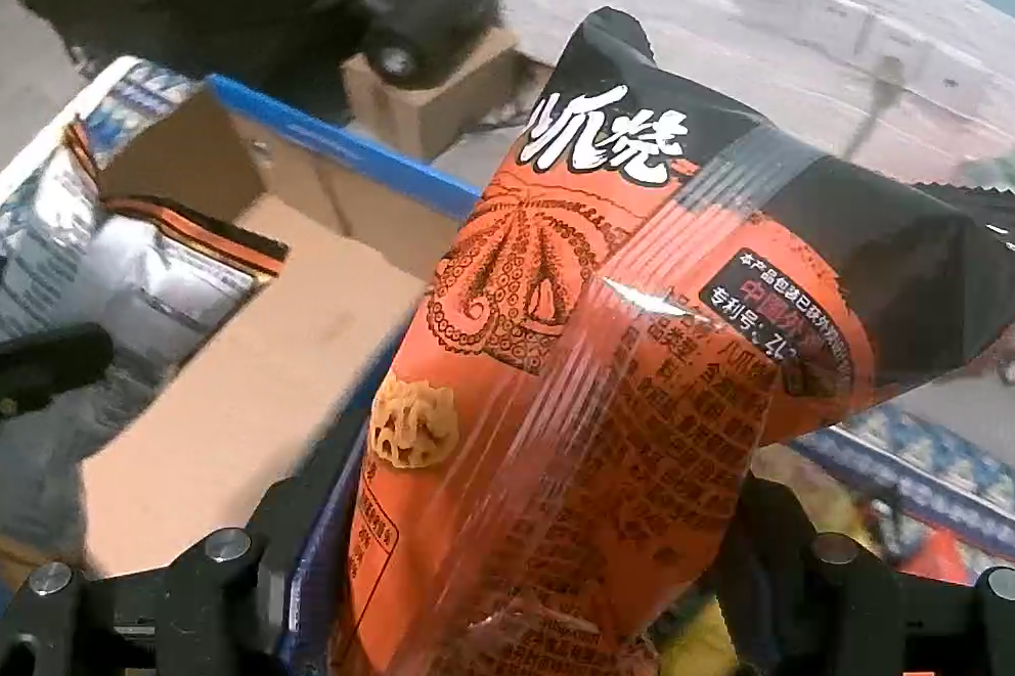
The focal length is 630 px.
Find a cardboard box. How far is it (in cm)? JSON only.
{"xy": [415, 124], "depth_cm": 90.8}
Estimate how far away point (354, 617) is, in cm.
7.8
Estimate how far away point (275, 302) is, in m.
0.398
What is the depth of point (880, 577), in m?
0.064
